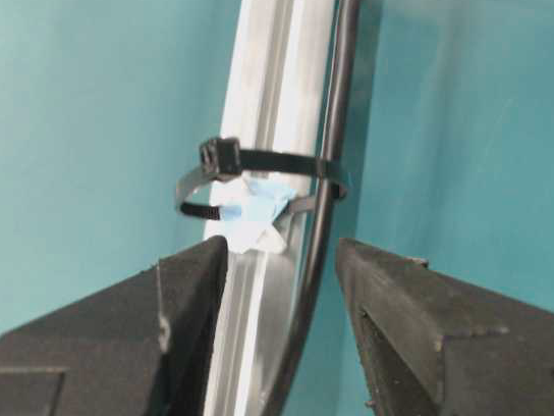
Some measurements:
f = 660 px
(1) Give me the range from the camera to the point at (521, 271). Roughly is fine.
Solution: roughly 23 cm
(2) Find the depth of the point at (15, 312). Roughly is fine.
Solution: roughly 21 cm
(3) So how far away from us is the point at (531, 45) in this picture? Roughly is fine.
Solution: roughly 25 cm
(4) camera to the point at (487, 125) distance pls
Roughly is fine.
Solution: roughly 24 cm
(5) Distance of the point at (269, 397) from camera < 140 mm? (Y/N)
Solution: N
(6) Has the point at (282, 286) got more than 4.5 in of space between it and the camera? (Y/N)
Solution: Y
